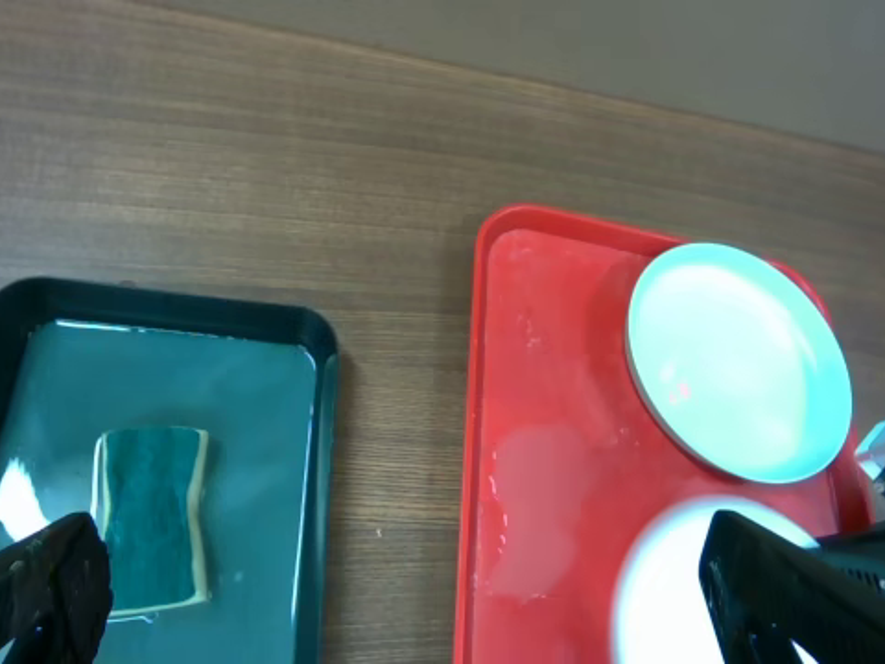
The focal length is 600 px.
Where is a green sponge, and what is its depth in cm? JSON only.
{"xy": [148, 460], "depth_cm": 30.6}
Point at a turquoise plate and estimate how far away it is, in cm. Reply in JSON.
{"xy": [738, 362], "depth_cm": 44.9}
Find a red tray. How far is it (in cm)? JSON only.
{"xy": [578, 471], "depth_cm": 38.8}
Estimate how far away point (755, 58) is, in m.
0.497
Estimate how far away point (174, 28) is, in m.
0.455
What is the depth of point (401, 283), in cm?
41.4
